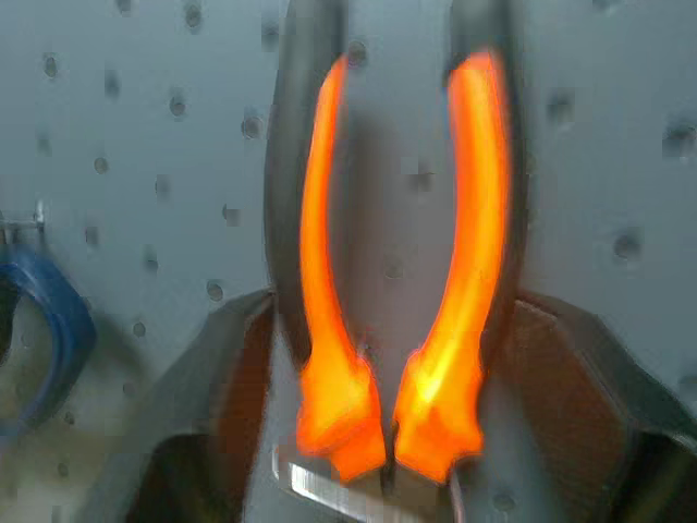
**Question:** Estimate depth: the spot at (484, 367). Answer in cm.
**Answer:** about 8.8 cm

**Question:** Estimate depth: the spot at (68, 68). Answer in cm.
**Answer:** about 12.7 cm

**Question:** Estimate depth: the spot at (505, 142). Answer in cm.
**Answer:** about 8.1 cm

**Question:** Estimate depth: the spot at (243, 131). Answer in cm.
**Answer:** about 11.1 cm

